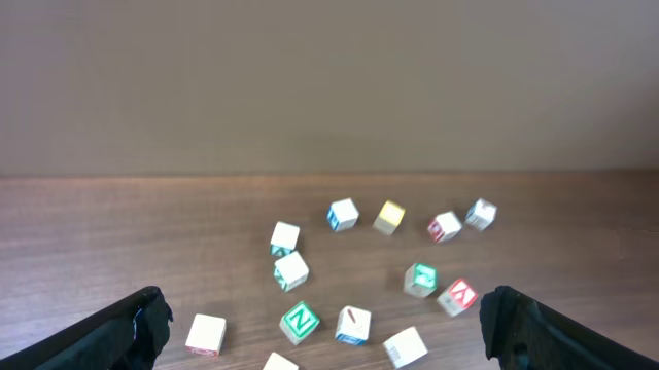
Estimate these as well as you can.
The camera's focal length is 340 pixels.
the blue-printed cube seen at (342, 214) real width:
0.04 m
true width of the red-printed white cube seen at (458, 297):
0.04 m
